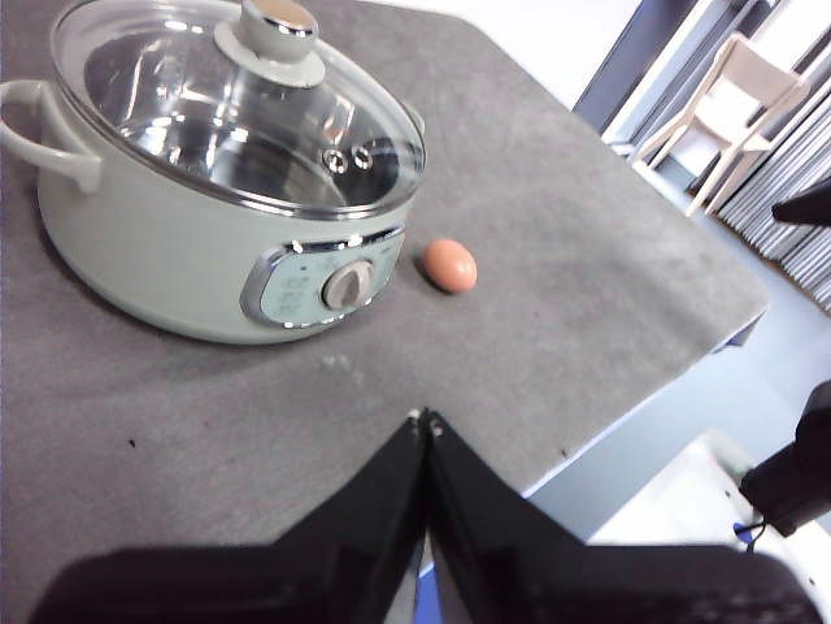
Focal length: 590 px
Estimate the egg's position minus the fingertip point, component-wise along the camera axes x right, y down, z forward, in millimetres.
(22, -69, 415)
